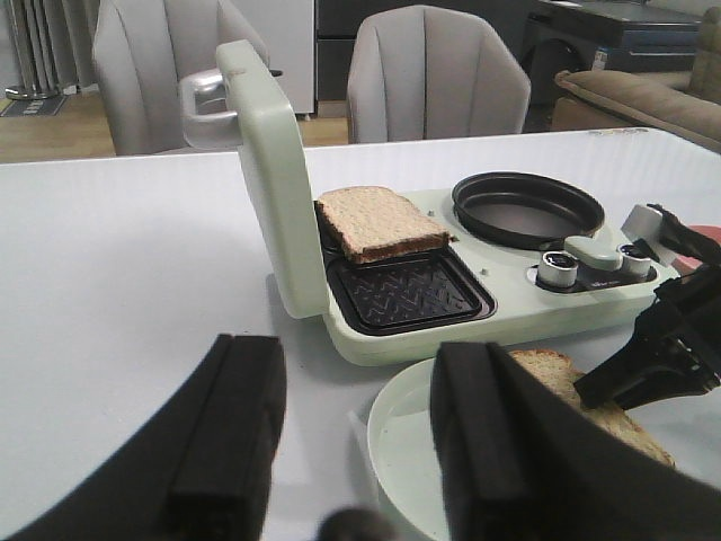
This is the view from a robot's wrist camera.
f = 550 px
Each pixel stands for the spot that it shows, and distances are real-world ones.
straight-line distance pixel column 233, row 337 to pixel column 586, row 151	102 cm
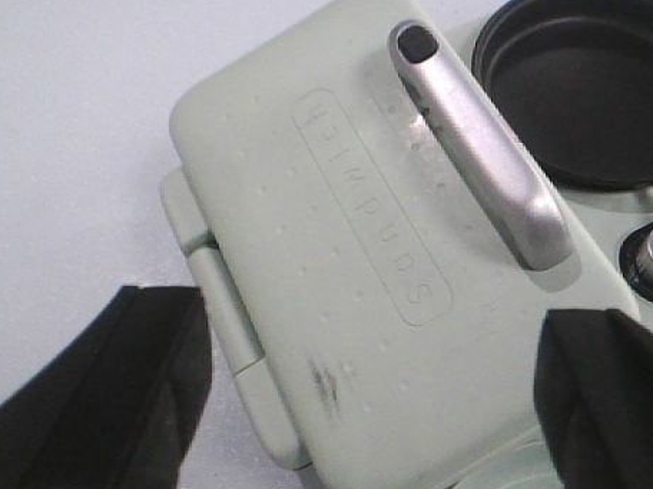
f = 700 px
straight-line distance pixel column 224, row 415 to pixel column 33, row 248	18 cm
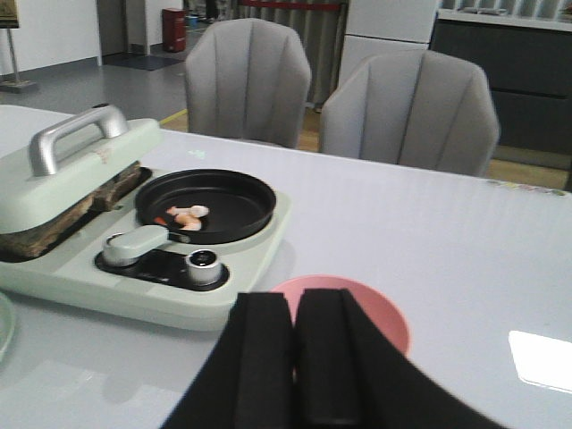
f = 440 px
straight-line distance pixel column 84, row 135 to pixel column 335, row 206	38 cm
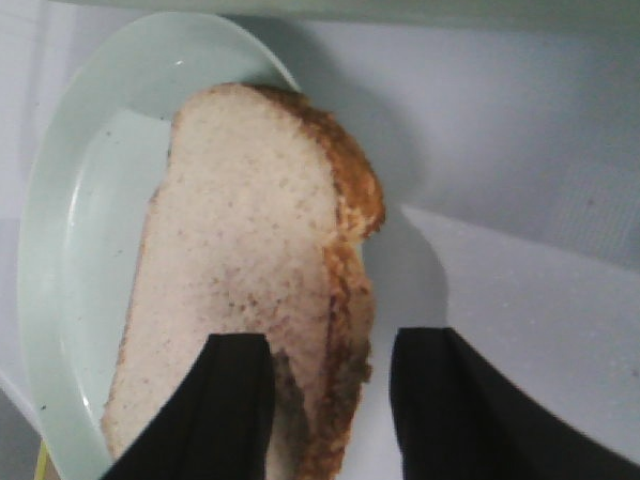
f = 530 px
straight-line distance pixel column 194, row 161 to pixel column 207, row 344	7 cm
